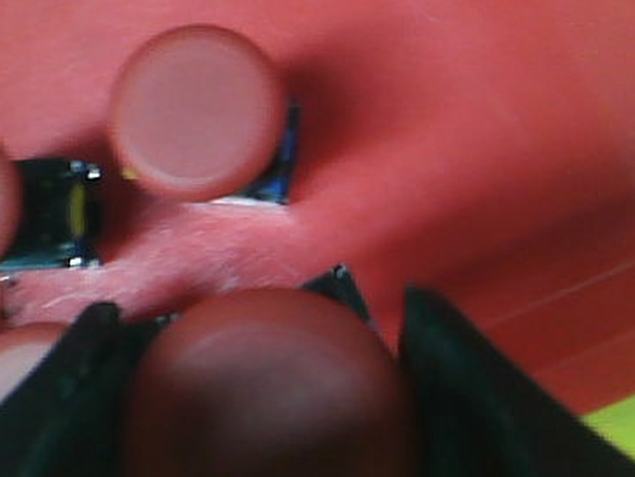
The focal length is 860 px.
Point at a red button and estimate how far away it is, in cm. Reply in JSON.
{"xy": [197, 118], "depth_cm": 18.2}
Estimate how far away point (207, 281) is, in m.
0.251
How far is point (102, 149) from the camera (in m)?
0.262
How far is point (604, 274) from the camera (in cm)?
24.0
